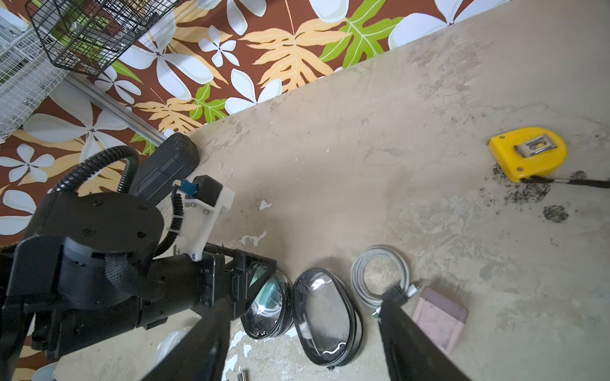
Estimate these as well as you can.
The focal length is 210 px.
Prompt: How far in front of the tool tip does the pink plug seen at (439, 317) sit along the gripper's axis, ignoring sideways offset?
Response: It's 3.0 in.

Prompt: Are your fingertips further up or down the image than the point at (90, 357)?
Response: The fingertips are further up in the image.

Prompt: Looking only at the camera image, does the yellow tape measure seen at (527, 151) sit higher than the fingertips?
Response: Yes.

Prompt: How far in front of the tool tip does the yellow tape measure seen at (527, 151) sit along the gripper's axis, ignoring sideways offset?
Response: It's 6.9 in.

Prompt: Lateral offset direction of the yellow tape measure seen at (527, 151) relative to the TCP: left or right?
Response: My answer: right.

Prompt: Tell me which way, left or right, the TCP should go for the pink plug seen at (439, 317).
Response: Right, that's it.

